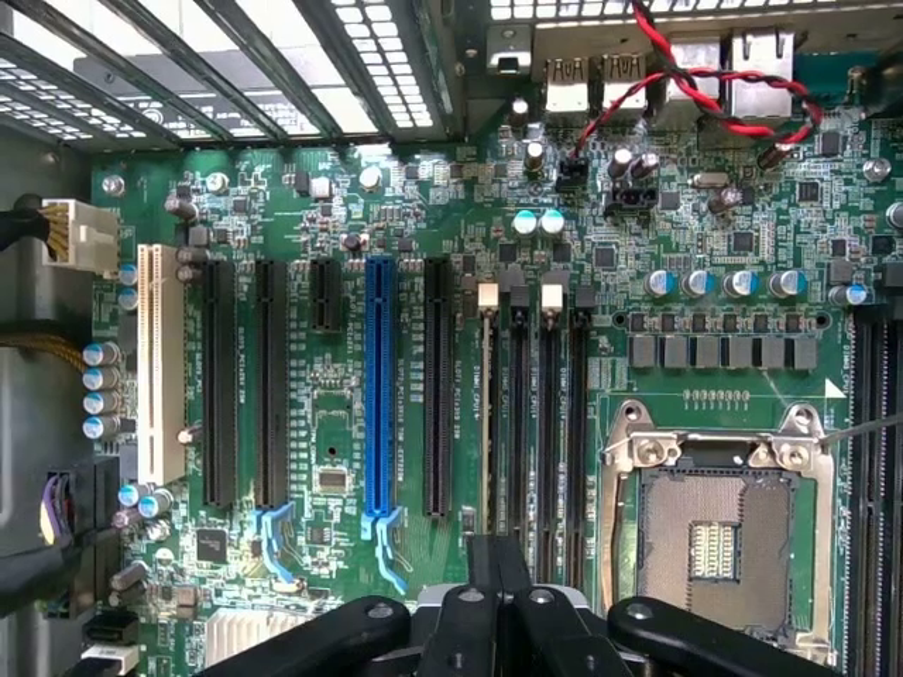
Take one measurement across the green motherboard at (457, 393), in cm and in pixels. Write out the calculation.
Real span ≈ 23.8 cm
Opposite edges: (186, 398), (853, 387)
Apparent span = √((853 − 186)² + (398 − 387)²) = 667 px
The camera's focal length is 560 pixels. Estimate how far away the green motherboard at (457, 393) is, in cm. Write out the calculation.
Distance from the camera = focal length × real span / apparent span = 560 × 23.8 / 667 = 20.0 cm
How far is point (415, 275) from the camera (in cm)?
20.1
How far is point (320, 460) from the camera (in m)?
0.206
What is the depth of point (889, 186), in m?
0.183
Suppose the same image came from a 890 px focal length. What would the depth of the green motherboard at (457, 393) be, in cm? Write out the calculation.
Distance from the camera = focal length × real span / apparent span = 890 × 23.8 / 667 = 31.8 cm
